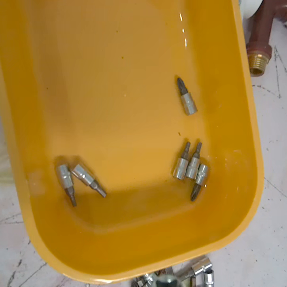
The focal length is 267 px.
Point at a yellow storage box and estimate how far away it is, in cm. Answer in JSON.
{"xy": [253, 162], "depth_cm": 19.9}
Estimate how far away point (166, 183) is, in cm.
24.3
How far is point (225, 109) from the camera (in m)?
0.220
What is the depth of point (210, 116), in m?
0.244
